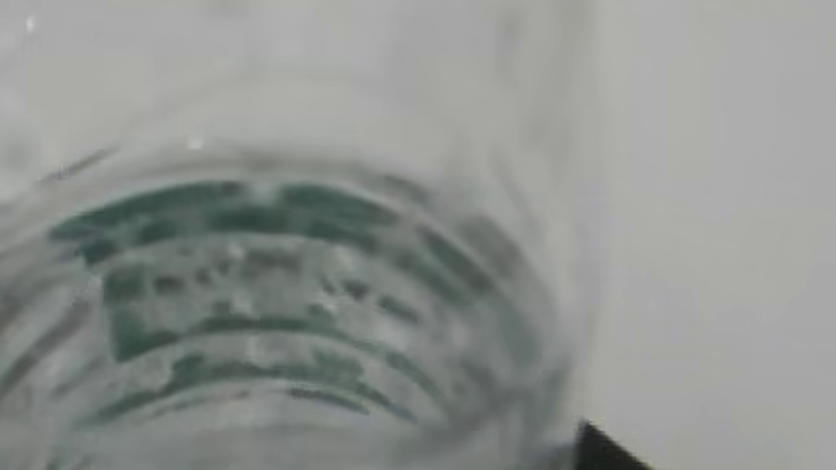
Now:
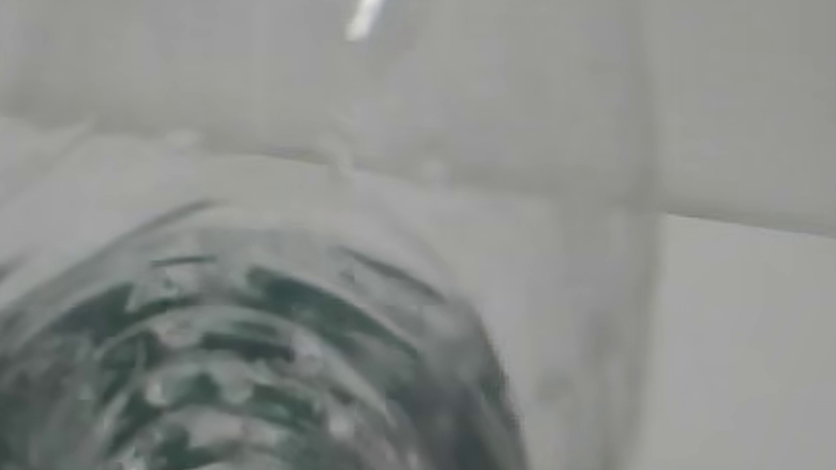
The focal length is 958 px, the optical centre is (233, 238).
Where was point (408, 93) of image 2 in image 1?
out of view
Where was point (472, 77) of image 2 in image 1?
out of view
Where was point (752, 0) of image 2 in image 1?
out of view
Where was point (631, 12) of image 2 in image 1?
out of view
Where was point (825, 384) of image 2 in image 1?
out of view
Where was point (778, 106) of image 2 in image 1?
out of view
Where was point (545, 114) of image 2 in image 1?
out of view
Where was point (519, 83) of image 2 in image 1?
out of view
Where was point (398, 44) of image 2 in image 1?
out of view
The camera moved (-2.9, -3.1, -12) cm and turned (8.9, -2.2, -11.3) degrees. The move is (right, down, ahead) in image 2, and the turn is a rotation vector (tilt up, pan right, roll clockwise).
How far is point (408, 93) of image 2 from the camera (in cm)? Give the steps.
In image 1: out of view, so can't triangulate
Depth by eye ≈ 44.6 cm
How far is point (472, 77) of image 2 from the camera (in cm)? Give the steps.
In image 1: out of view, so can't triangulate
Depth by eye ≈ 43.8 cm
